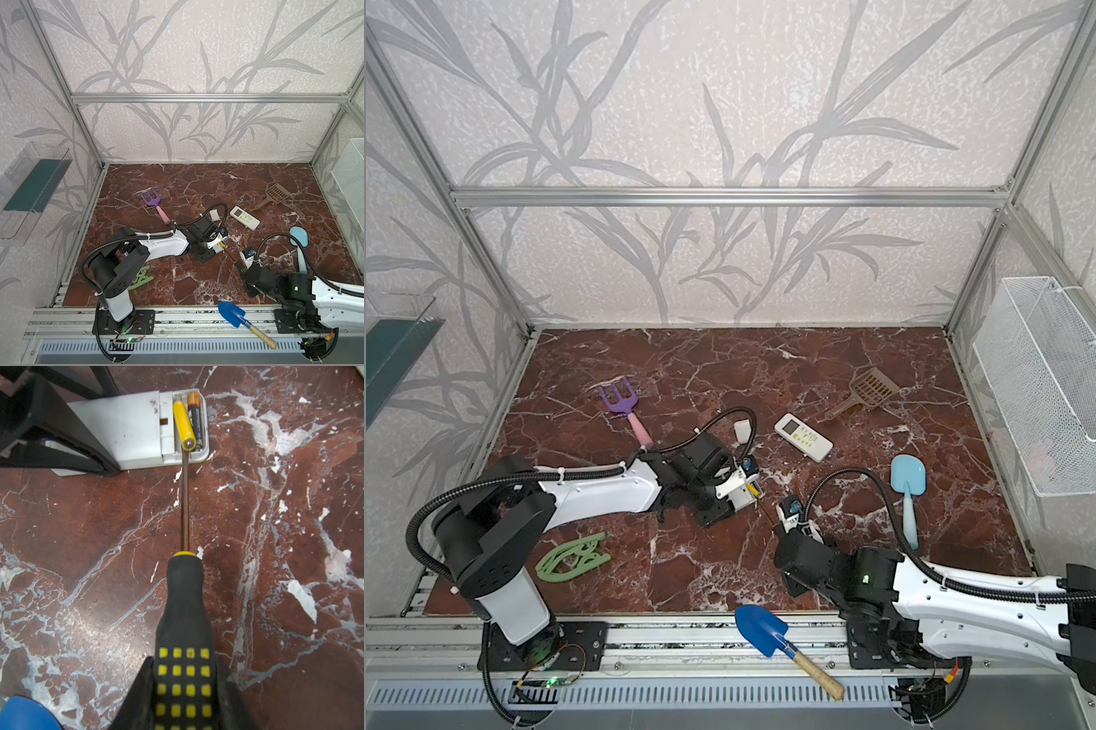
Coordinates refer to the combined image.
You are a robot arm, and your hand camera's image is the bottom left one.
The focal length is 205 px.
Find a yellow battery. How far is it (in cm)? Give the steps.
Position in the image: (183, 424)
Edges: (177, 401), (190, 450)
Size in the image = √((190 − 177)² + (450 − 401)²) = 51 px
True size ≈ 3.9 cm
Depth = focal length × true size ÷ size in the image = 205 × 3.9 ÷ 51 = 15.7 cm
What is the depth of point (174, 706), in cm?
6.4
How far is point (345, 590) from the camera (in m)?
0.14
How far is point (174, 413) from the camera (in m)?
0.15
